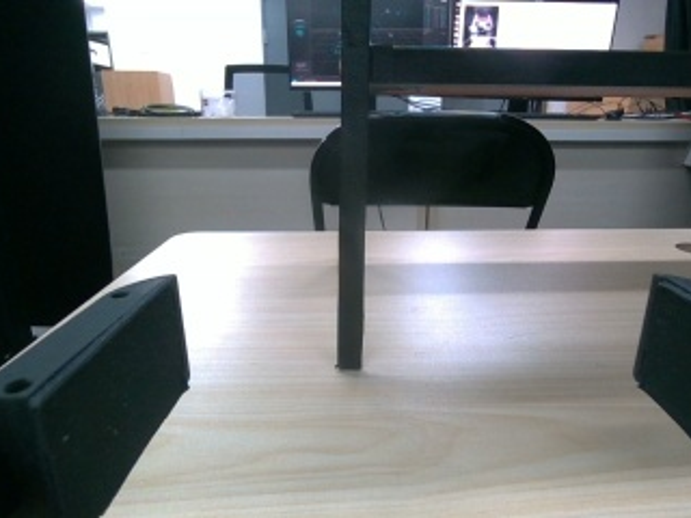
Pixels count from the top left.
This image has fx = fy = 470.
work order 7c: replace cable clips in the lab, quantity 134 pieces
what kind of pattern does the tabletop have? a light wood grain
Give the depth of the spot at pixel (x=11, y=26) relative to the camera. Use a full sentence. Relative to the camera, the spot at pixel (x=11, y=26) sits at a depth of 109.1 centimeters.
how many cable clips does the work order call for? the work order calls for 134 pieces.
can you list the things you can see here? there's a table, a chair, a dark upright post with a crossbar, some screens on a desk at the back, a cardboard-coloured box and the two gripper jaws.
Which of these two is further from the camera: the spot at pixel (x=197, y=411), the spot at pixel (x=264, y=335)? Use a full sentence. Ranking the spot at pixel (x=197, y=411) and the spot at pixel (x=264, y=335) by depth, the farther comes out as the spot at pixel (x=264, y=335).
Could you estimate how far the point at pixel (x=432, y=171) is from the camera? Use a full sentence. From where the picture was taken, the point at pixel (x=432, y=171) is about 77.3 centimeters away.
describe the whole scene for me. it looks like an office or lab, seen from between two dark gripper jaws over a table. a dark post with a bar sticking out to the right stands in front, and a chair is on the far side of the table. behind that there's a long desk with screens and some clutter on it.
